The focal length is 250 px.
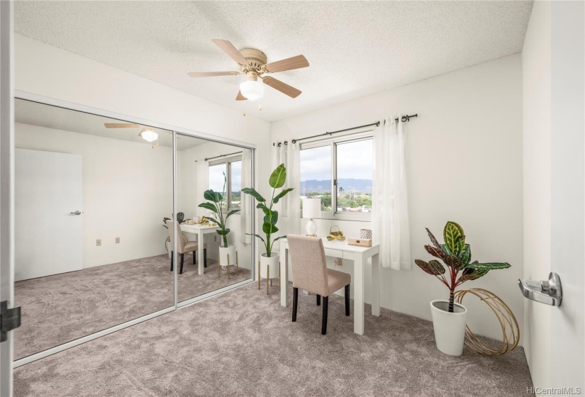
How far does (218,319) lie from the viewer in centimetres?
257

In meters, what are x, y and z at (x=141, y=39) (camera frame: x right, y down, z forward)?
(-1.22, -1.29, 1.99)

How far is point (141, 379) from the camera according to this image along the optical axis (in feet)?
5.67

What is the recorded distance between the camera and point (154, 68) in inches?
95.4

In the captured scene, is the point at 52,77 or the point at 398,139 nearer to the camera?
the point at 52,77

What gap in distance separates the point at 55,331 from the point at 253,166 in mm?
2816

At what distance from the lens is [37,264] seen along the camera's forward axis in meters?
2.09

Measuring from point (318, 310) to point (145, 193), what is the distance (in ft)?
7.64

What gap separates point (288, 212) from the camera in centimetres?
373

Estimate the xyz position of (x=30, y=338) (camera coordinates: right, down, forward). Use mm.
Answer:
(-2169, 1161, 2037)

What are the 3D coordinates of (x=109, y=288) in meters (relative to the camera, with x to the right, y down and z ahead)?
(-1.86, 0.91, 2.50)

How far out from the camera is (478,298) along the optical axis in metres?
2.31

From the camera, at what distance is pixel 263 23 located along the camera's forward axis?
1.78 metres

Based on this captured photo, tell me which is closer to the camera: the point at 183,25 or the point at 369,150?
the point at 183,25

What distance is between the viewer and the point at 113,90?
2389mm

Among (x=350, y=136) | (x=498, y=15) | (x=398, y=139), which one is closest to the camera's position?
(x=498, y=15)

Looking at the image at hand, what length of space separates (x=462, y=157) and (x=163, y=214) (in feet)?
10.6

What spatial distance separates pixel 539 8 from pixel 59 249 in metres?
3.97

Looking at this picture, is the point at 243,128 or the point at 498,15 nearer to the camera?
the point at 498,15

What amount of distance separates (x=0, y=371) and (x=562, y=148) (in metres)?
1.36

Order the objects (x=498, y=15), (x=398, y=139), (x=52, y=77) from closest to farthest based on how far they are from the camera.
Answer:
(x=498, y=15)
(x=52, y=77)
(x=398, y=139)

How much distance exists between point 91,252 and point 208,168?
1517mm

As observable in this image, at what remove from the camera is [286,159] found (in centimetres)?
381
